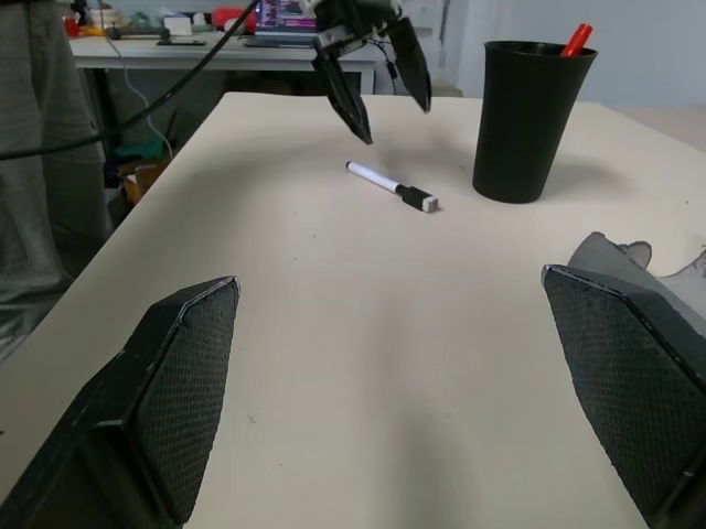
camera depth of the point at <29, 67>:
647 millimeters.
farther of the point at <275, 249> and the point at <204, 355>:
The point at <275, 249>.
lens-to-point at <546, 287> distance:
100 millimeters.
closer to camera (the point at <483, 157> vs the point at <119, 375>):
The point at <119, 375>.
the point at <573, 186> depth from viewpoint:
389 millimeters.
